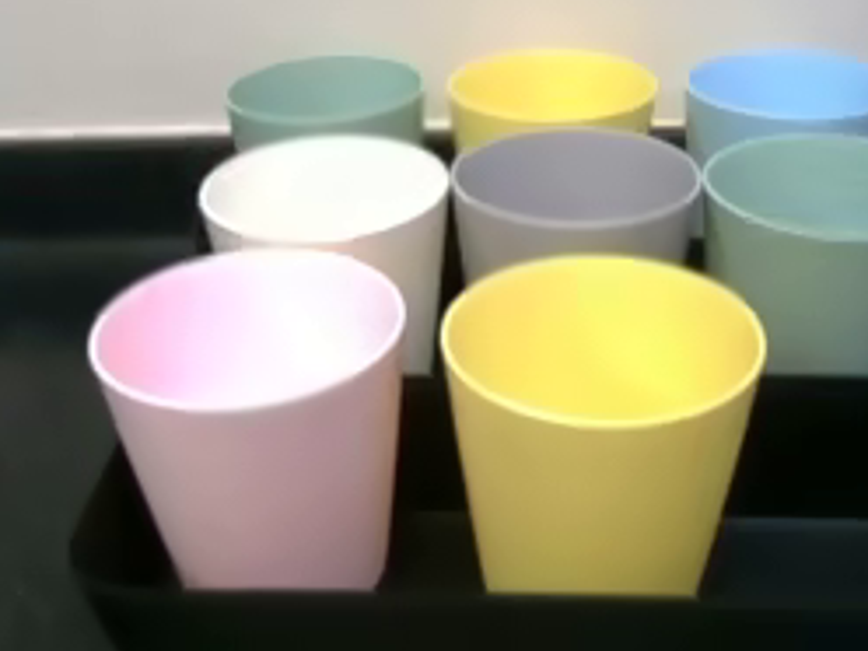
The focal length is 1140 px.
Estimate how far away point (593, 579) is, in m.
0.265
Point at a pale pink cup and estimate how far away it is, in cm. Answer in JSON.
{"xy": [243, 348], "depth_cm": 29.9}
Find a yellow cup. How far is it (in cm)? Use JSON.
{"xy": [600, 348], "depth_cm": 30.1}
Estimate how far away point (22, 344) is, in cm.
44.6
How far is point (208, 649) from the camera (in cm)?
27.3
